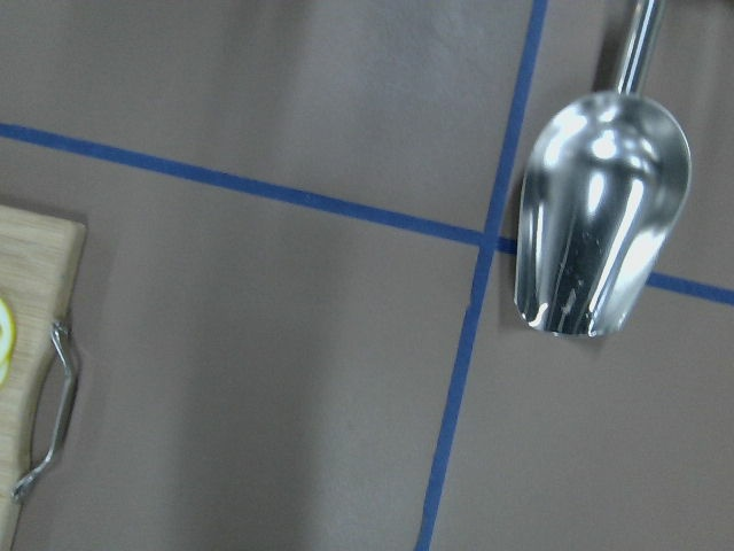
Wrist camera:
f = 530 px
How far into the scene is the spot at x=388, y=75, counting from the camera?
355 mm

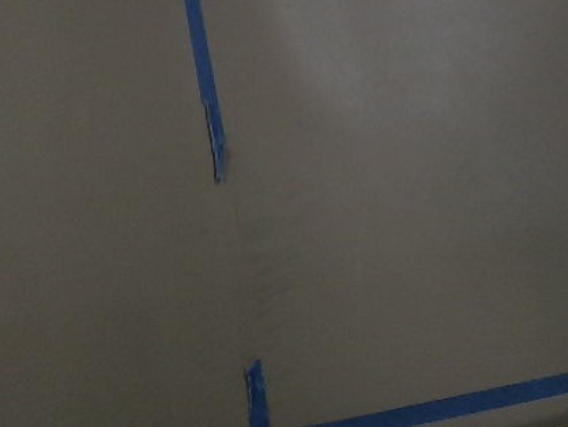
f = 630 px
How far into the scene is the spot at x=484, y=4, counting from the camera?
423 mm

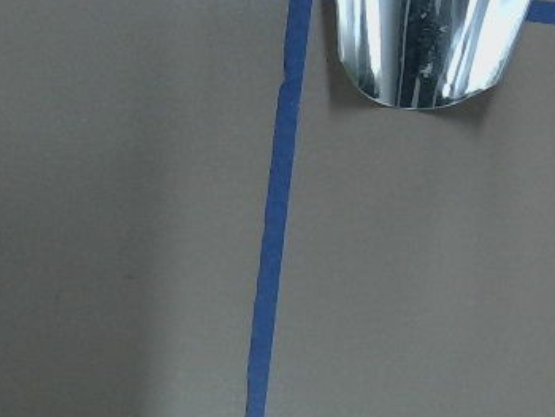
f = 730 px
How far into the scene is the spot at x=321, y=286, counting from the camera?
327 mm

